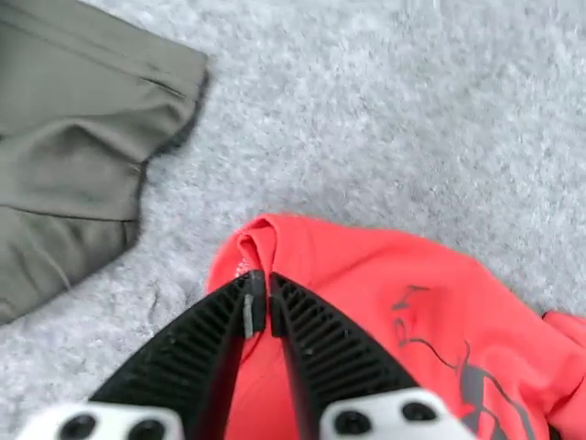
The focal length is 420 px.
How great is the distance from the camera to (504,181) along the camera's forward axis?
22.6 centimetres

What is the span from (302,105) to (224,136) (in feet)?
0.13

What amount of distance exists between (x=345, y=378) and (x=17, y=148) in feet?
0.52

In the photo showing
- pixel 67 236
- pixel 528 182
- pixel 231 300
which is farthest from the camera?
pixel 528 182

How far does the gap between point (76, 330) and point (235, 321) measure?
112 mm

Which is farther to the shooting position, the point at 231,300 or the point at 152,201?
the point at 152,201

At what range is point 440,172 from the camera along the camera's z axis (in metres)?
0.22

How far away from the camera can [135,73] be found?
0.18m

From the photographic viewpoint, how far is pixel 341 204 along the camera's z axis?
207 mm

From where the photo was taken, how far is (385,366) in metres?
0.09

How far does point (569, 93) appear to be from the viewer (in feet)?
0.73

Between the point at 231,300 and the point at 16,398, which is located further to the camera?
the point at 16,398

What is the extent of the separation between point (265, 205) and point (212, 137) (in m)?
0.04

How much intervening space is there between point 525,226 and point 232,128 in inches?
6.70

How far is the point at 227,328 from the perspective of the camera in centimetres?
10.3

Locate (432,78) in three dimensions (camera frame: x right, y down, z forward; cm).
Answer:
(7.5, -6.9, 21.0)

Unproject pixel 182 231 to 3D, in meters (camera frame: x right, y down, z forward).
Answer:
(-0.046, 0.007, 0.193)

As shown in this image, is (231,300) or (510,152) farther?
(510,152)

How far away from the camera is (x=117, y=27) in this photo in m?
0.17

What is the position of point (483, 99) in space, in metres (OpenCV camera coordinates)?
(0.105, -0.060, 0.217)

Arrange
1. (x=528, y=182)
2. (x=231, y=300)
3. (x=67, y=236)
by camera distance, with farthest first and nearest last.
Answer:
(x=528, y=182) → (x=67, y=236) → (x=231, y=300)

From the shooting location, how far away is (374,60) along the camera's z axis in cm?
20.2

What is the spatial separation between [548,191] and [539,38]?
8.1 centimetres
